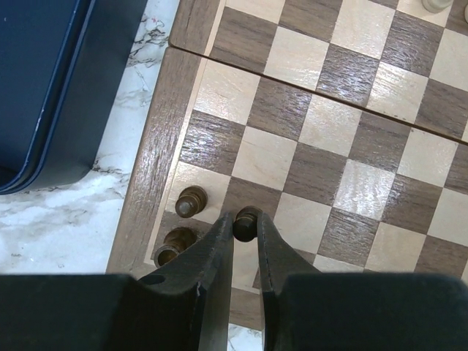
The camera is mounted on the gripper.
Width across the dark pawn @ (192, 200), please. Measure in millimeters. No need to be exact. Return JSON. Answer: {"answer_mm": 14}
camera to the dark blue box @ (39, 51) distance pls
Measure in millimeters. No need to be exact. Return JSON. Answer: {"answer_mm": 191}
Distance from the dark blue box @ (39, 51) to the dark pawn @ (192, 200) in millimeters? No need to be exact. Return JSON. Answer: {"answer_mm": 139}
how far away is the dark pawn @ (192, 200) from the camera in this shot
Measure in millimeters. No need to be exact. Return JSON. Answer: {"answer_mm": 156}
